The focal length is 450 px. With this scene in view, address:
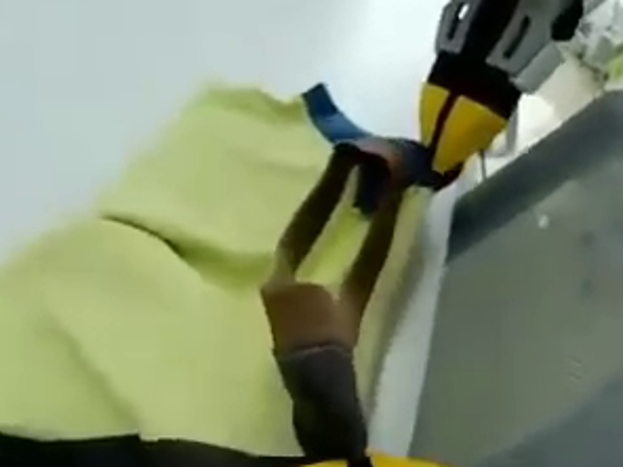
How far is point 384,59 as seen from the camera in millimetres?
535

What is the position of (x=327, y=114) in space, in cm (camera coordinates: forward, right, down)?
(36.4, 1.2, -9.9)

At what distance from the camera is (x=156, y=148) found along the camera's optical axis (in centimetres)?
32.2

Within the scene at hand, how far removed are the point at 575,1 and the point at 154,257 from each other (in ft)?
0.905

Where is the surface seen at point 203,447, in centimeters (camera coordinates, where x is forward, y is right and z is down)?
(18.0, -5.1, 9.4)

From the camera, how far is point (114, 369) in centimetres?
19.9

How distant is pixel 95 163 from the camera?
29.8cm

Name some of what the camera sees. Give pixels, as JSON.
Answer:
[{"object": "white counter", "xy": [3, 66]}]

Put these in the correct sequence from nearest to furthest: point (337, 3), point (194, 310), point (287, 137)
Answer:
point (194, 310) → point (287, 137) → point (337, 3)

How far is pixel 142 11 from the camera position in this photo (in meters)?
0.503

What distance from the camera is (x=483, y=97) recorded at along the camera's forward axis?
22.1 centimetres

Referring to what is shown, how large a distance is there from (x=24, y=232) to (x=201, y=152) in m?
0.143

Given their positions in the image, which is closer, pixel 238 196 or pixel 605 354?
pixel 605 354

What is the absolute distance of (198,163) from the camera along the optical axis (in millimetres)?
318

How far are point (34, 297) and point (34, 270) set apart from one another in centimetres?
2.0

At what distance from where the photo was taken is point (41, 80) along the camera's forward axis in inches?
14.04

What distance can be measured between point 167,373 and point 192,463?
48 millimetres

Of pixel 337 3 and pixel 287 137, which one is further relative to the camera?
pixel 337 3
